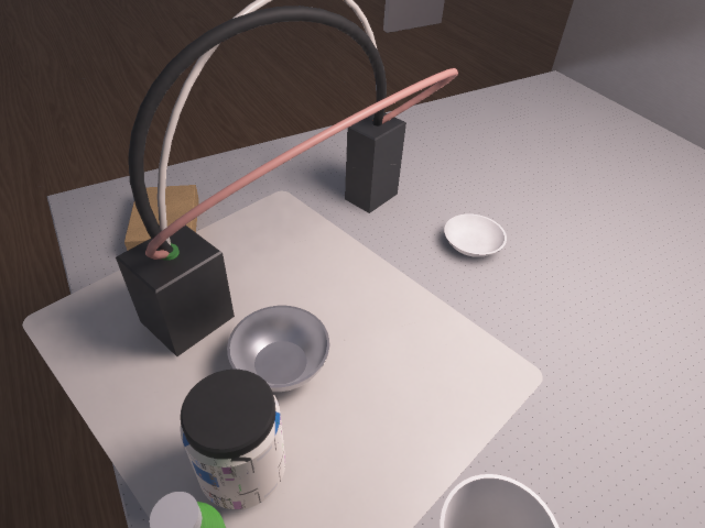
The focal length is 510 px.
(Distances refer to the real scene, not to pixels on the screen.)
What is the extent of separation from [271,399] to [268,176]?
504 millimetres

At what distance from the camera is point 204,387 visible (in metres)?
0.43

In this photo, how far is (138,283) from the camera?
53.7cm

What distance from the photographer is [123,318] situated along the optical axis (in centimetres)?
62.7

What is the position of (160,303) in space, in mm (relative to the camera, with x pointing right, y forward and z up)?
(-196, 524, -40)

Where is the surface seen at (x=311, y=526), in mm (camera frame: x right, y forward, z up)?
(-37, 465, -238)

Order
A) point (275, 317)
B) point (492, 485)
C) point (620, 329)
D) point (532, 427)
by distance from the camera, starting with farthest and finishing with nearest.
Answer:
point (620, 329) → point (275, 317) → point (532, 427) → point (492, 485)

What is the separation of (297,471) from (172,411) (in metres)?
0.15

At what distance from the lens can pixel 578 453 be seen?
0.53 m

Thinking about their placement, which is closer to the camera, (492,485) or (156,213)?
(492,485)

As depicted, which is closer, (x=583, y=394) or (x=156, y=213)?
(x=583, y=394)

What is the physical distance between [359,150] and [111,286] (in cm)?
38.0

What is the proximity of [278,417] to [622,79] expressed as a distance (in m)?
1.03

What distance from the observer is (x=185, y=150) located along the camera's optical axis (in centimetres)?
204.1

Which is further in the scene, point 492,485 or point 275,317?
point 275,317

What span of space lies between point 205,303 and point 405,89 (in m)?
0.33

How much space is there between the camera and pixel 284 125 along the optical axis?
7.244 feet

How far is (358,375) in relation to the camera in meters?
0.58

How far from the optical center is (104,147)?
202.9 cm

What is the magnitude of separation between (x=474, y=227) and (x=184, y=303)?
0.43 metres

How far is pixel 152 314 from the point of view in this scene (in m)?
0.56

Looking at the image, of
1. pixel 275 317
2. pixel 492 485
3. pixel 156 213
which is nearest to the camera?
pixel 492 485

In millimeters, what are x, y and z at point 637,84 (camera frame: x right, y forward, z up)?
(581, 1047, 368)
